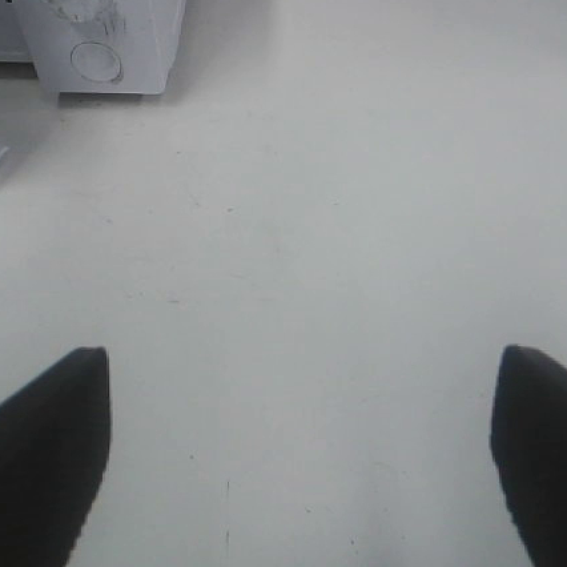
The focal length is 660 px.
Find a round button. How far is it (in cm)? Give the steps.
Pixel: (96, 61)
Endpoints: (72, 62), (120, 62)
Size in pixels = 120 - 72 = 48 px
Physical size: about 3.4 cm
Distance from the camera = focal length * physical size / size in pixels = 660 * 3.4 / 48 = 46.8 cm
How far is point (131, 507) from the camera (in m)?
0.330
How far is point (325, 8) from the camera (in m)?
0.617
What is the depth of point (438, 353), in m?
0.387
